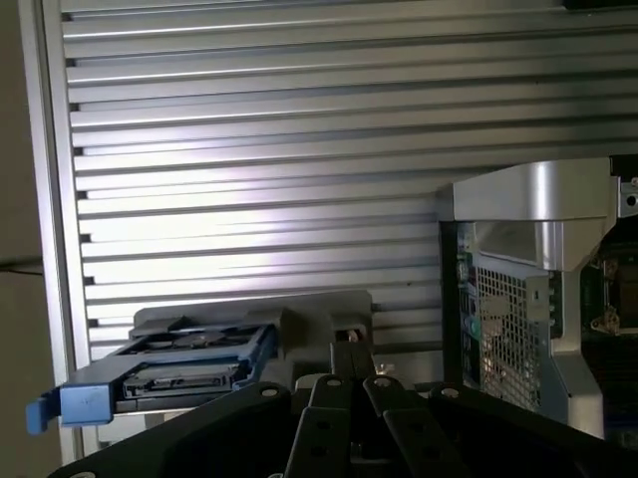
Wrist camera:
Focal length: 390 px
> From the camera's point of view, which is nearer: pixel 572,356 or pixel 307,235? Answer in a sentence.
Pixel 572,356 sits closer.
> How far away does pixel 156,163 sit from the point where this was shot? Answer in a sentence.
I'd estimate 35.9 centimeters.
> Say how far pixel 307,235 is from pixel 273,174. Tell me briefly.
roughly 6.4 centimeters
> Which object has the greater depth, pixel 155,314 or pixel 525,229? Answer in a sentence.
Pixel 155,314 is the farther one.
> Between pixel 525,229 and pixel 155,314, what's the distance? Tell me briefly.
Approximately 31.2 centimeters.
